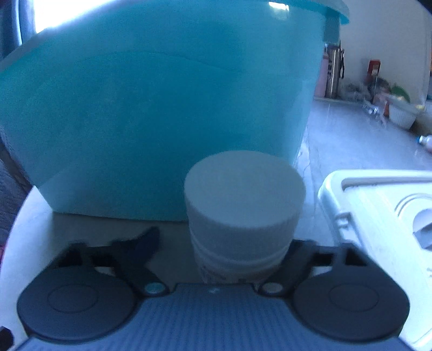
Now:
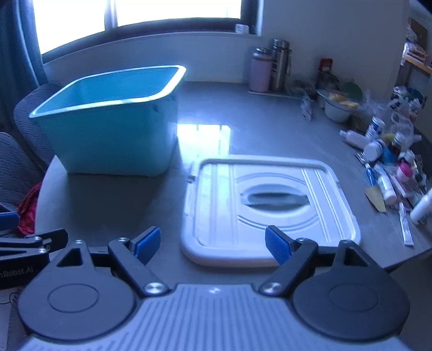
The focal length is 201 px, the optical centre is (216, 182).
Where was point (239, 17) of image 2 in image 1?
hidden
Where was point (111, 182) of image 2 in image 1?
hidden
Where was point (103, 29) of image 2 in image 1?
hidden
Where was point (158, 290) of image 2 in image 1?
on the gripper
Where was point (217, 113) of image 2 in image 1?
hidden
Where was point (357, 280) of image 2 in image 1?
on the gripper
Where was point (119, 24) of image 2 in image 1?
hidden
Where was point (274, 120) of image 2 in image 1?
[358, 126]
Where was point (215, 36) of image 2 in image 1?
hidden
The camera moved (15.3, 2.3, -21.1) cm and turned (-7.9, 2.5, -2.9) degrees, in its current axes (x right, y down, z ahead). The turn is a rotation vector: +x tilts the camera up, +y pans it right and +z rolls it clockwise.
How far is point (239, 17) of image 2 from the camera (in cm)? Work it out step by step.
In image 1: hidden, so can't triangulate
Estimated depth ≈ 72.2 cm
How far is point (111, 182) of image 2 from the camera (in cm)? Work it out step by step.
In image 1: hidden, so can't triangulate
Estimated depth ≈ 37.4 cm
